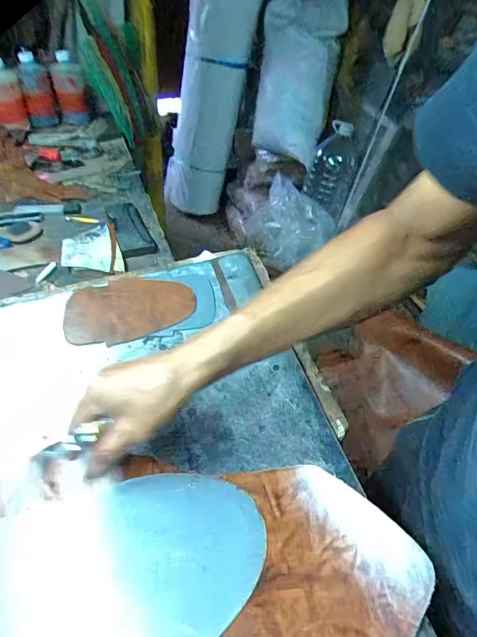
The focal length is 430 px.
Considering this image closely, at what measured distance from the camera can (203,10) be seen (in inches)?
63.48

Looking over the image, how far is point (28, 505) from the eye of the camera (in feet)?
1.276

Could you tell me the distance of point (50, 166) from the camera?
898mm

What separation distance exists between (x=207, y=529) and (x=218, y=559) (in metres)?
0.025

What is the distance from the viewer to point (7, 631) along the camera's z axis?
33.0cm

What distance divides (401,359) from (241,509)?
120.0cm

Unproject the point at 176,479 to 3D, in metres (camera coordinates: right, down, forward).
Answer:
(-0.058, 0.151, 0.406)

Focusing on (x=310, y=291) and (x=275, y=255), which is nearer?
(x=310, y=291)

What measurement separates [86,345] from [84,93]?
0.776 meters

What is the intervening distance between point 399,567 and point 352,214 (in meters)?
1.678

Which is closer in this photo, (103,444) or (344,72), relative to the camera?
(103,444)

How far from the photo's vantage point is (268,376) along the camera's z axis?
487mm

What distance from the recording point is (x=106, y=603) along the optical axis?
337mm

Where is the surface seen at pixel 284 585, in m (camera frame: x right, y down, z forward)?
(0.037, 0.216, 0.350)

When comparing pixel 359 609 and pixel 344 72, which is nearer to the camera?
pixel 359 609

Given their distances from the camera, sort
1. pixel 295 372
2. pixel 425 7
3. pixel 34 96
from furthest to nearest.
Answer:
pixel 425 7, pixel 34 96, pixel 295 372

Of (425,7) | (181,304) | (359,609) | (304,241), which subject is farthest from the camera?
(304,241)

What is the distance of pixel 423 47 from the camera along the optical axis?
143.5 centimetres

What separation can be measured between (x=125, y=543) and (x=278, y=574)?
0.130 metres

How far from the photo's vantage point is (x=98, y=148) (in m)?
0.969

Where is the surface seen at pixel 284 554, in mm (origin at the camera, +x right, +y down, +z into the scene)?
(39, 200, 366)

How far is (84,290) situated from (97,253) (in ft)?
0.306

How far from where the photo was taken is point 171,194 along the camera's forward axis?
2446 millimetres
